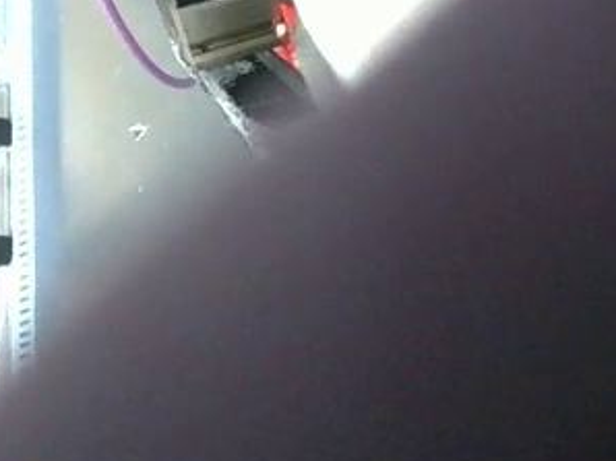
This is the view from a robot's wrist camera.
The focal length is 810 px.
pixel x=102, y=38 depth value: 74.7 centimeters
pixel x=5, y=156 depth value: 86.0 centimeters
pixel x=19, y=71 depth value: 85.7 centimeters
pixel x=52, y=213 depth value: 78.6 centimeters
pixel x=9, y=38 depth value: 88.0 centimeters
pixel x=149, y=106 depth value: 67.9 centimeters
